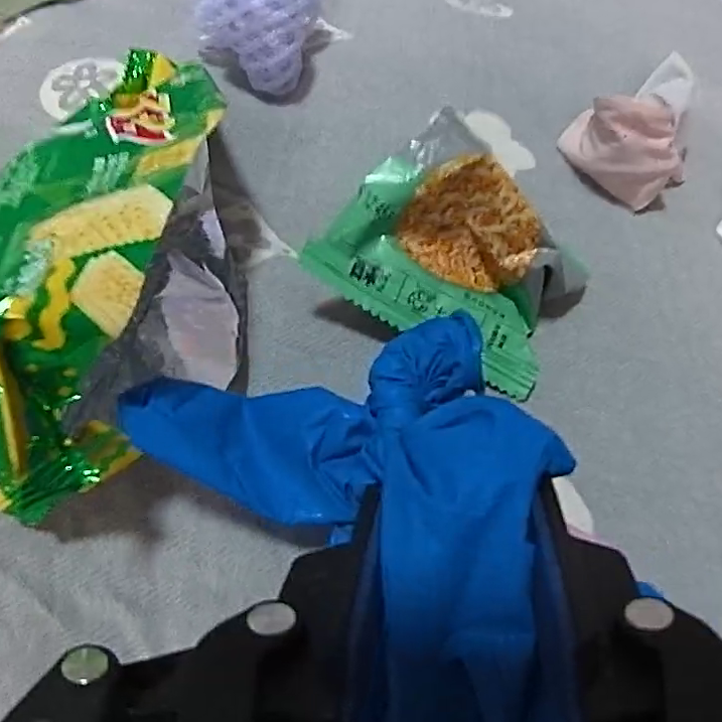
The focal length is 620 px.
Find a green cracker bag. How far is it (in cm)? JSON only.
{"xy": [52, 278], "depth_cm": 9.7}
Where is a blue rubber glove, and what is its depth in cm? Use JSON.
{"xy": [455, 469], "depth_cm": 12.0}
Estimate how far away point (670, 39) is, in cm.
36.4
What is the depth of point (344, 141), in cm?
24.0
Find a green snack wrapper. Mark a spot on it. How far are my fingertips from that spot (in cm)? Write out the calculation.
Where the fingertips would meet: pixel (453, 511), depth: about 13.1 cm
Green snack wrapper: pixel (455, 248), depth: about 18.1 cm
Forward = object depth - fingertip depth = 18.1 - 13.1 = 5.0 cm
Right of the fingertips: about 0.1 cm
Down from the fingertips: about -6.5 cm
Straight-line distance = sqrt(forward^2 + right^2 + down^2) = sqrt(5.0^2 + 0.1^2 + (-6.5)^2) = 8.2 cm
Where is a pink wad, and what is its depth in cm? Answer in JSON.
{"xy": [631, 147], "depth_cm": 23.6}
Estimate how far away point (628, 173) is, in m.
0.245
